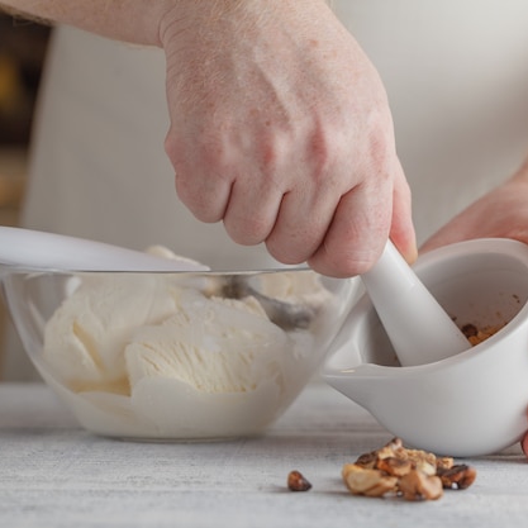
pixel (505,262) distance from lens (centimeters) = 78
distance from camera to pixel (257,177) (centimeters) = 71
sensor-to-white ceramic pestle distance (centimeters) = 76
